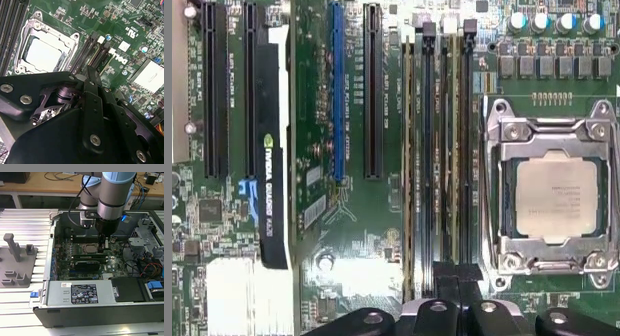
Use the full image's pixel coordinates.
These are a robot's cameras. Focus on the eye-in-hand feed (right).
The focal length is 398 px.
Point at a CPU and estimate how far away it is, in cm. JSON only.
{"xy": [557, 198], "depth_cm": 20.6}
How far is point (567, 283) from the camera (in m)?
0.21
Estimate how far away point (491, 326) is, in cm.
9.9
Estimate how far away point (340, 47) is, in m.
0.20
